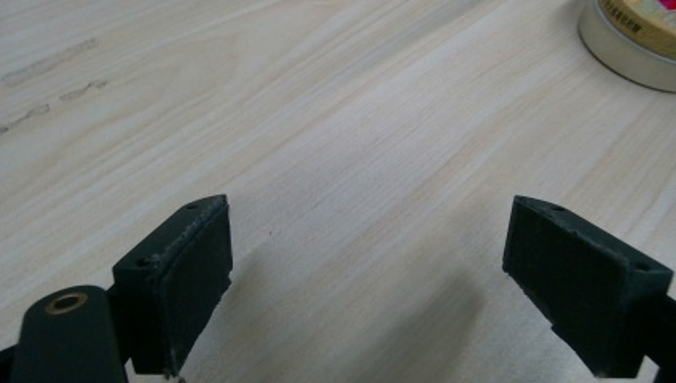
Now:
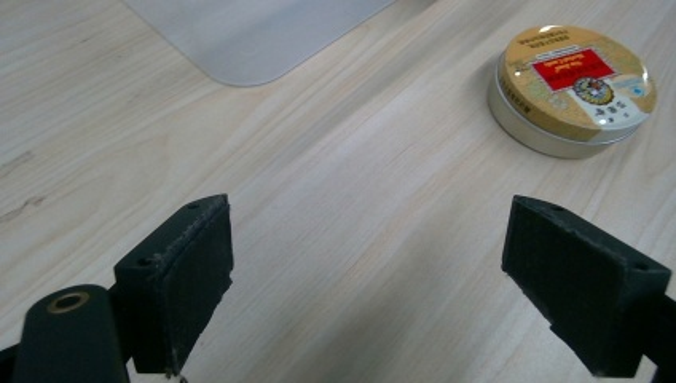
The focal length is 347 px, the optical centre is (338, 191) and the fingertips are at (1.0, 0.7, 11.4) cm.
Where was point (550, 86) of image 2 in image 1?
[664, 6]
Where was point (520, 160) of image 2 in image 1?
[617, 90]
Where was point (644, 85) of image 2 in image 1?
out of view
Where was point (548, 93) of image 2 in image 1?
[662, 11]
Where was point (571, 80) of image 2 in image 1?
out of view
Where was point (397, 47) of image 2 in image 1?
out of view
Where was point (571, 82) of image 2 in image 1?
out of view
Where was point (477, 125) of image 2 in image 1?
[568, 53]
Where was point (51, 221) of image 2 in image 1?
[114, 103]
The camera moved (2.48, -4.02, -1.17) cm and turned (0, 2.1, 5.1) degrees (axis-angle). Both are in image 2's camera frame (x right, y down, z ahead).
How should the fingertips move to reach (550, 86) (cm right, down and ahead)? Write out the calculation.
Same point in image 1: (664, 6)
Lens distortion: small
Without the rotation = (664, 6) rotated by (0, -2.1, -5.1) degrees = (624, -15)
Parallax in y = -15 − 86 = -101 px
Pixels from centre = -15 − 191 = -206 px
Depth = (focal length × move down − pixels from centre × move ahead) ÷ parallax = (347 × (-4.02) − (-206) × (-1.17)) ÷ (-101) = (-1394.94 − 241.02) ÷ (-101) = -1635.96 ÷ (-101) = 16.2 cm
Right of the camera ≈ 10.1 cm
Down from the camera ≈ -4.9 cm
From the fingertips = (right, down, depth) − fingertips = (10.1, -4.9, 16.2) − (1.0, 0.7, 11.4) = (9.1, -5.6, 4.8) cm
Would the fingertips close on that exact spot? no
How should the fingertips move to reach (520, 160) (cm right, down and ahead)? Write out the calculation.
Same point in image 1: (617, 90)
Lens distortion: small
Without the rotation = (617, 90) rotated by (0, -2.1, -5.1) degrees = (587, 70)
Parallax in y = 70 − 160 = -90 px
Pixels from centre = 70 − 191 = -121 px
Depth = (focal length × move down − pixels from centre × move ahead) ÷ parallax = (347 × (-4.02) − (-121) × (-1.17)) ÷ (-90) = (-1394.94 − 141.57) ÷ (-90) = -1536.51 ÷ (-90) = 17.1 cm
Right of the camera = (x − centre x) × depth ÷ focal length = (520 − 338) × 17.1 ÷ 347 = 9.0 cm
Down from the camera = (y − centre y) × depth ÷ focal length = (160 − 191) × 17.1 ÷ 347 = -1.5 cm
From the fingertips = (right, down, depth) − fingertips = (9.0, -1.5, 17.1) − (1.0, 0.7, 11.4) = (8.0, -2.2, 5.7) cm
Would the fingertips close on that exact spot? no
